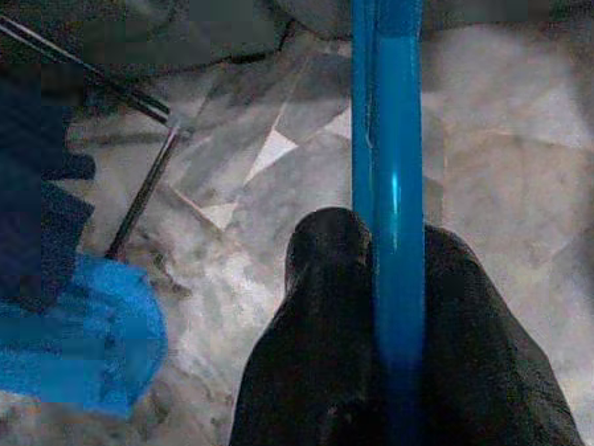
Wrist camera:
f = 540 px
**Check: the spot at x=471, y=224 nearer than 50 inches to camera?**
yes

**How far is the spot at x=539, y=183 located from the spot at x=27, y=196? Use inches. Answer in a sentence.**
The estimated distance from the spot at x=27, y=196 to the spot at x=539, y=183 is 29.2 inches.

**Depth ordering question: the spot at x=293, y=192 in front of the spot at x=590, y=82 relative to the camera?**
no

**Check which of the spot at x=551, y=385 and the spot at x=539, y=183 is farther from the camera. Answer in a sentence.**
Of the spot at x=551, y=385 and the spot at x=539, y=183, the one farther from the camera is the spot at x=539, y=183.

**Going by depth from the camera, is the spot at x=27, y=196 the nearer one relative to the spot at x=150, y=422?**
yes

